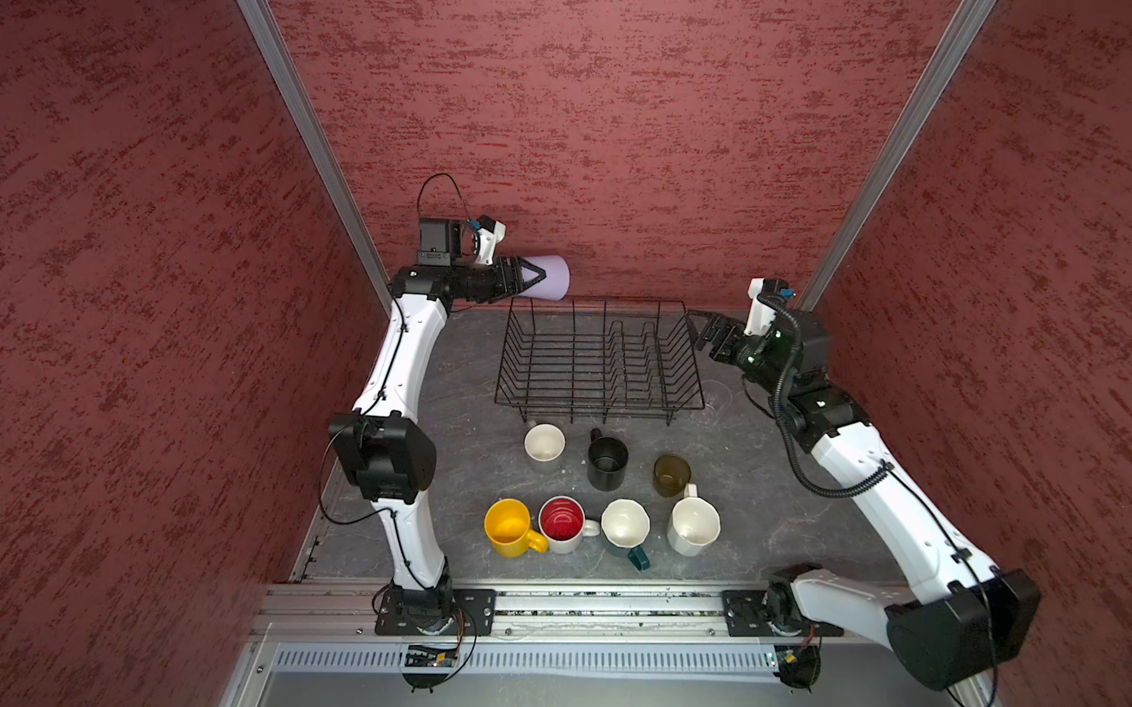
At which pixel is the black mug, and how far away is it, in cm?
(607, 456), 91.3 cm
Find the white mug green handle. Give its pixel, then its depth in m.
(626, 521), 0.818 m
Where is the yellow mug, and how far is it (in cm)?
(507, 522), 84.0 cm
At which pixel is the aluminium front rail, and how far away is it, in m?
(307, 609), 0.766 m
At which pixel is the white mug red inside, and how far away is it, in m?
(563, 521), 0.856 m
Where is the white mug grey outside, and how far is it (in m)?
(542, 441), 0.909 m
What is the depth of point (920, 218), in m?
0.863
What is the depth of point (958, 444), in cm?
76.3
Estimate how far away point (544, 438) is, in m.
0.895
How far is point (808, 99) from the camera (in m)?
0.839
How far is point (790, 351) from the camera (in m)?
0.524
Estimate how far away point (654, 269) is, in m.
1.161
